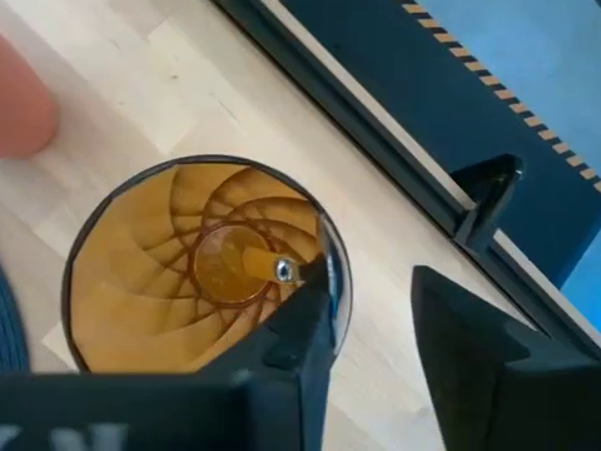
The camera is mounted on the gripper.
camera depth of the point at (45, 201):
279 millimetres
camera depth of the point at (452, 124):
1119 millimetres
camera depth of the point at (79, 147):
283 millimetres
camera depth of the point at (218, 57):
296 millimetres
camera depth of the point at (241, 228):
280 millimetres
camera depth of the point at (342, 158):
302 millimetres
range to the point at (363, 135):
292 millimetres
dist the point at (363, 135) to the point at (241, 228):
109 millimetres
